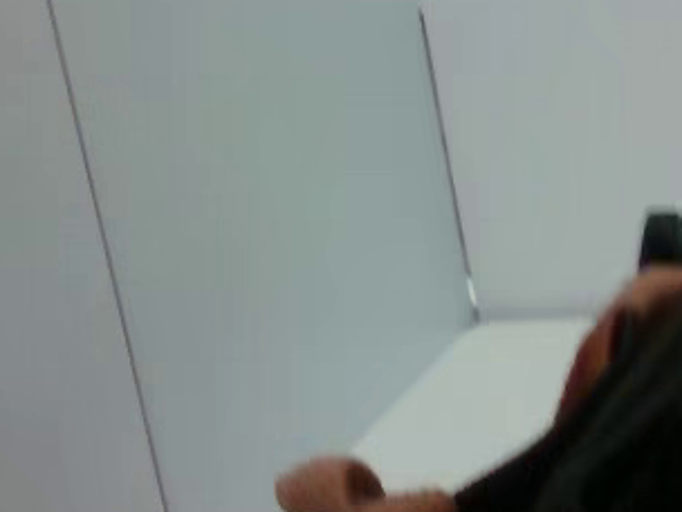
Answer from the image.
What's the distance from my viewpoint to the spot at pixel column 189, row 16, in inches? Roughly 28.7 inches.
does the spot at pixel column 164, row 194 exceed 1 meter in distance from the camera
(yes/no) no
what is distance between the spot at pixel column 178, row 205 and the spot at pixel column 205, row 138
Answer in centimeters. The distance is about 4.7 centimeters.
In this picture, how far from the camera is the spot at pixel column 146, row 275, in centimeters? About 69.3 centimeters.
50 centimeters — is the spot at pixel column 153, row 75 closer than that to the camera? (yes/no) no
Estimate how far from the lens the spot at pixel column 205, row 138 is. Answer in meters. I'd estimate 0.744 meters.
